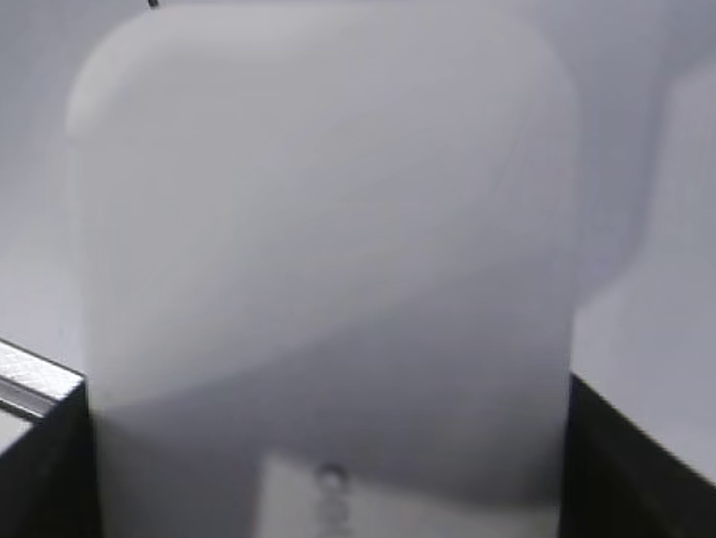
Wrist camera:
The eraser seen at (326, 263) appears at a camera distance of 10 centimeters.
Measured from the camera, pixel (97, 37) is 20 centimeters away.
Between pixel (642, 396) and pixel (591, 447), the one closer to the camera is pixel (591, 447).
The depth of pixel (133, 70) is 9 centimeters.
